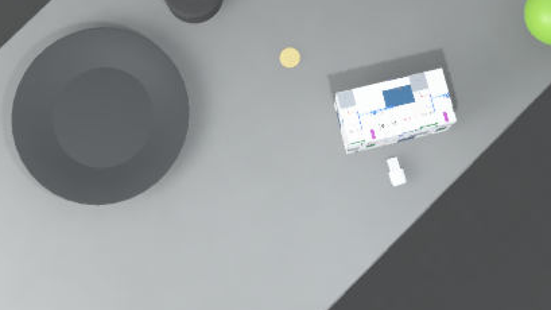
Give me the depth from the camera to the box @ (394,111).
40.5 inches.

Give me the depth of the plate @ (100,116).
43.8 inches.

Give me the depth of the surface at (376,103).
40.5 inches.

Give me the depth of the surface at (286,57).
43.9 inches.

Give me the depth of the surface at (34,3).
79.2 inches.

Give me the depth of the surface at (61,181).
42.9 inches.

